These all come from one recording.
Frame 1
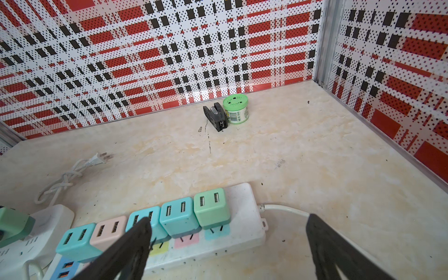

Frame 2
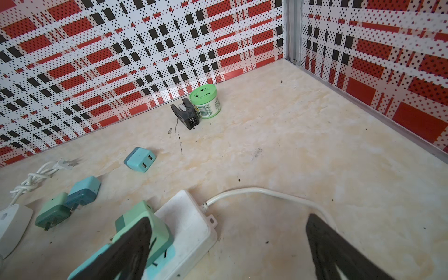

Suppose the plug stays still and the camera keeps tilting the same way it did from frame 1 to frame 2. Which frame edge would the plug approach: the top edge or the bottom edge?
the top edge
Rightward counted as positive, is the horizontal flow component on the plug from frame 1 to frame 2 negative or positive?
negative
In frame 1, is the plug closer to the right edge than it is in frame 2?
yes
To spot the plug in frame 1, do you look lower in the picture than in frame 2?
yes
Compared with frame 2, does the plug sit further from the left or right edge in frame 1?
left
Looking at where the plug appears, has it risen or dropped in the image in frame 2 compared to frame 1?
risen
